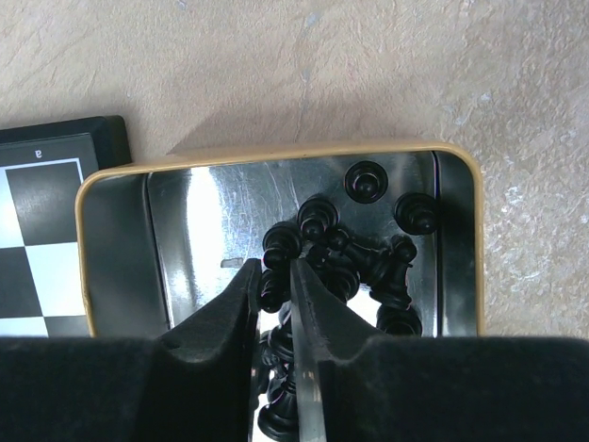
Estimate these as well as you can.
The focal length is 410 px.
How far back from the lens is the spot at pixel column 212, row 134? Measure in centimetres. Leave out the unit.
15.9
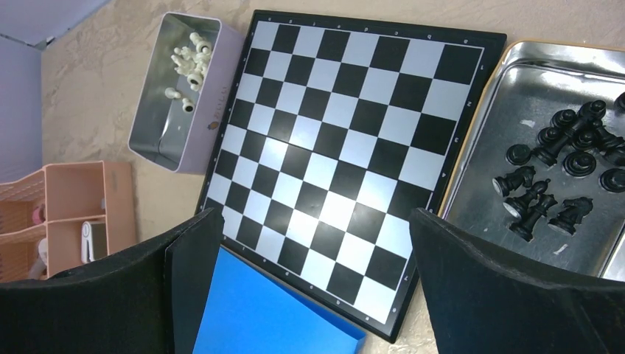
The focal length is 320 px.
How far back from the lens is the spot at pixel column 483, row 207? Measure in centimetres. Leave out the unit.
26.9
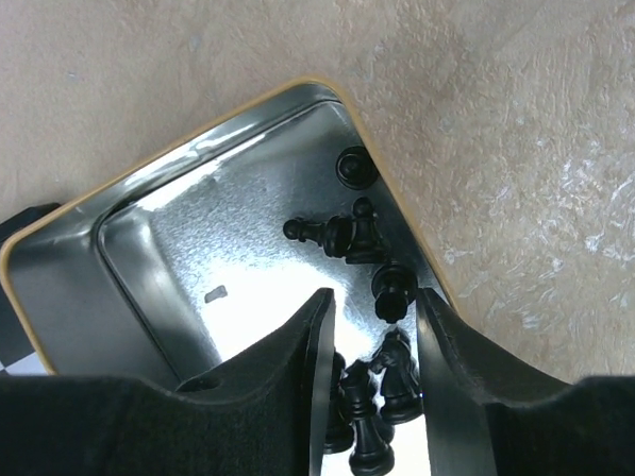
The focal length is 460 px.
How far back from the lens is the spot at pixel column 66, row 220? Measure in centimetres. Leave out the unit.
15.8
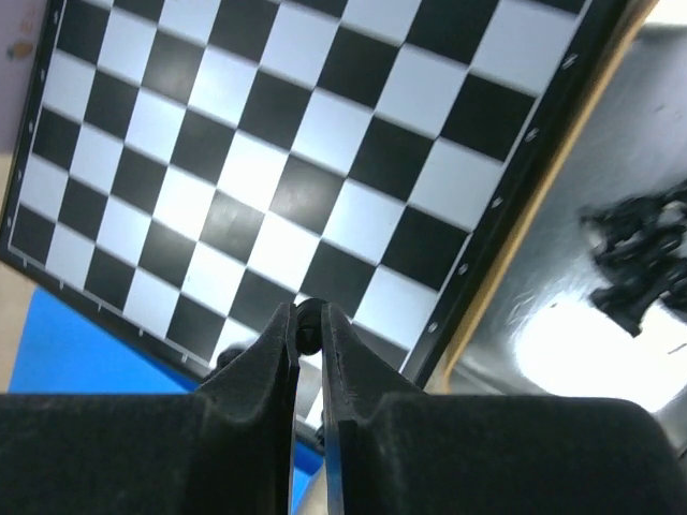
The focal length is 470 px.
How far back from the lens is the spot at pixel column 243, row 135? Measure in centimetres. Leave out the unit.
23.5
